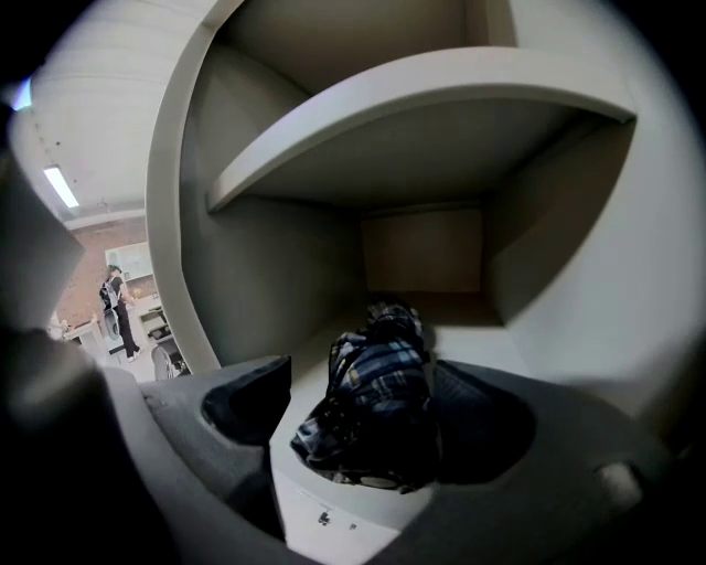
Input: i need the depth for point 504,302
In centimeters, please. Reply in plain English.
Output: In this image, the depth of point 504,302 is roughly 20.0cm.
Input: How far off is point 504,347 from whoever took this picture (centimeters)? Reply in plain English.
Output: From the lens, point 504,347 is about 16.2cm away.
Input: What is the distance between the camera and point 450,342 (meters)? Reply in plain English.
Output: From the lens, point 450,342 is about 0.200m away.
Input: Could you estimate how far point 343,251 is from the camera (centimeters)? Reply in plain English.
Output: From where the picture was taken, point 343,251 is about 35.1cm away.
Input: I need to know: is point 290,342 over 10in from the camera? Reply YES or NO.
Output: NO
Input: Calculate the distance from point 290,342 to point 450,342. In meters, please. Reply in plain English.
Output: distance from point 290,342 to point 450,342 is roughly 0.221m
